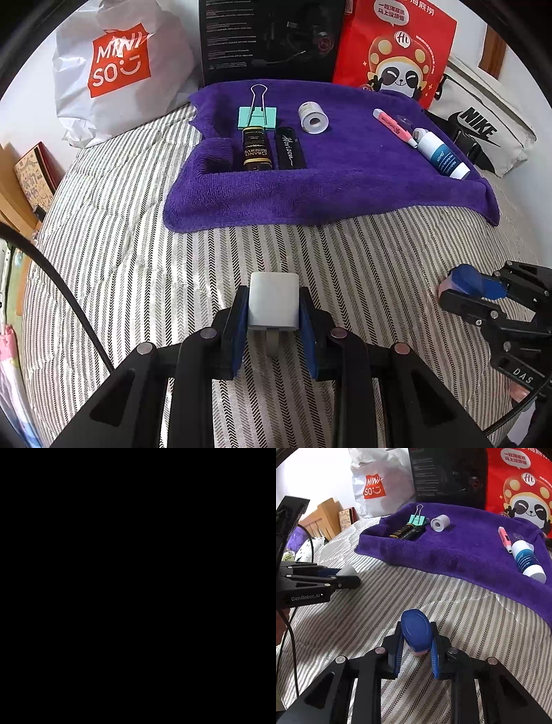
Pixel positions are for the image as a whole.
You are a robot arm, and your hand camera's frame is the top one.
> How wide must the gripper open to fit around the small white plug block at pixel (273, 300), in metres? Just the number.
0.025
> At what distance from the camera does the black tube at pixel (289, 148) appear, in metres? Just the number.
0.177
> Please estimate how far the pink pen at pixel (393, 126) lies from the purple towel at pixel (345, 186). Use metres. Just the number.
0.198
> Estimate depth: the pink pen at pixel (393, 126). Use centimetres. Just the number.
23.1
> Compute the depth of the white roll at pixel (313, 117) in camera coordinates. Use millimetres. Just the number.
196
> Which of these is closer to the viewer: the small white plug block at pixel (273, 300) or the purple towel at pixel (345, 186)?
small white plug block
